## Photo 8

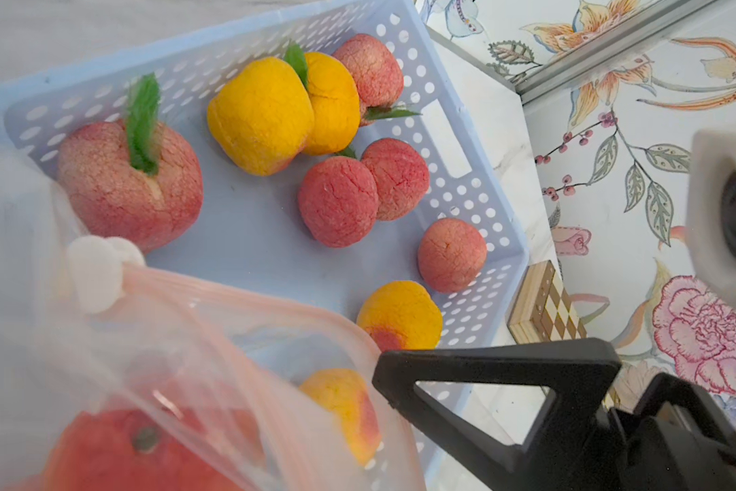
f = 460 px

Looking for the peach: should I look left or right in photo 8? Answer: Left.
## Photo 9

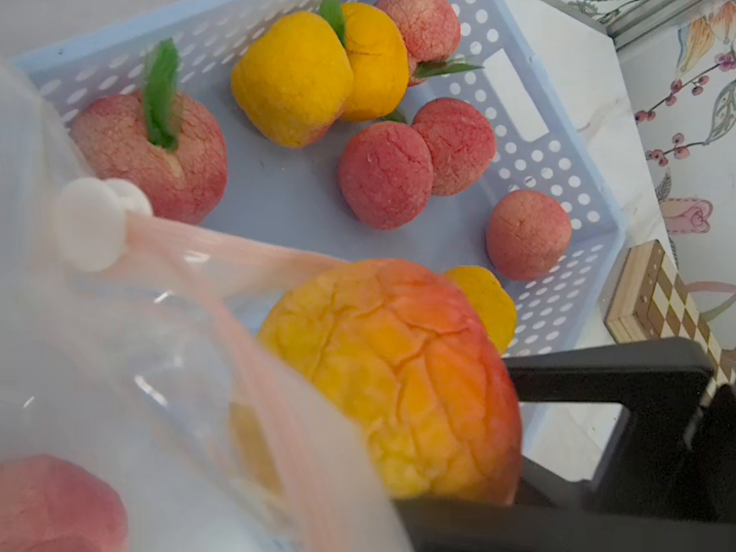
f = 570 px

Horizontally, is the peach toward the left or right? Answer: Right.
